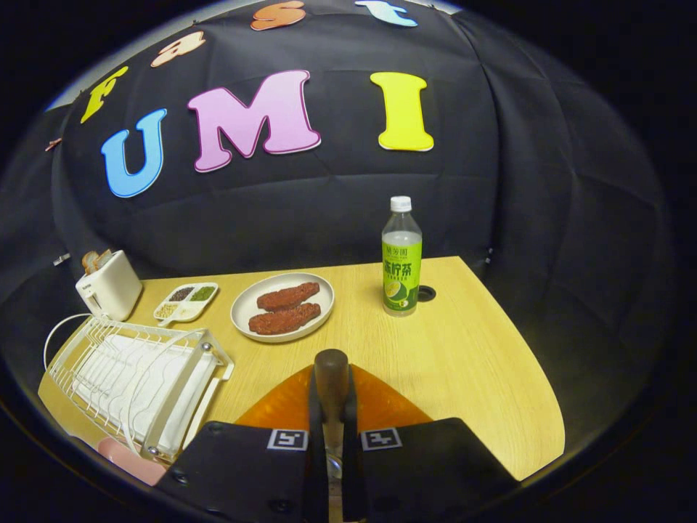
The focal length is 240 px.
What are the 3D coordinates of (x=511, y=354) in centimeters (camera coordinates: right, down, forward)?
(24.7, 15.3, 26.6)

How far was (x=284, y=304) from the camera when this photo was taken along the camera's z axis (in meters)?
0.420

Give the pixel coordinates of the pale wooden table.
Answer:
[467, 349]

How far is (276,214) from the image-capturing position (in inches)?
23.84

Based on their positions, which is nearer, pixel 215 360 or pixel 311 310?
pixel 215 360

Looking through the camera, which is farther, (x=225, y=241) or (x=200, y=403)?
(x=225, y=241)

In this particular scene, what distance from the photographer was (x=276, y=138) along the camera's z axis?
510mm

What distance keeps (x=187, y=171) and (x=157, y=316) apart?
0.448 meters

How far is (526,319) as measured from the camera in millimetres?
613

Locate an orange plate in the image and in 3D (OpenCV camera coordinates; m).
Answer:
[384,403], at (0.018, 0.075, 0.091)

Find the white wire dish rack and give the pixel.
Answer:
[136,374]

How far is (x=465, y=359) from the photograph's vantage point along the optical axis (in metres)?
0.279

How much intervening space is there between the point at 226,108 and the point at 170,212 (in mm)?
383

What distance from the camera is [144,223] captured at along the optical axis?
1.796 ft

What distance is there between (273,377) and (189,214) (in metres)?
0.571

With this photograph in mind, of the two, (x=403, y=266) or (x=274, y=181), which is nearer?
(x=403, y=266)

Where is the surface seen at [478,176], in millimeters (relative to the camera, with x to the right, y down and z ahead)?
(408, -305, 620)

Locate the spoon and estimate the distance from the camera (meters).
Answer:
(332, 374), 0.091 meters

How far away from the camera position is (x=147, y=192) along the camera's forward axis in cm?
50.2

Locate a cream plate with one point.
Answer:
(242, 309)

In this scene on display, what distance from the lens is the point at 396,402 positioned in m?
0.091

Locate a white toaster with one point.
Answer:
[109, 284]

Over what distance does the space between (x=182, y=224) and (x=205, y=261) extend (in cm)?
15.3
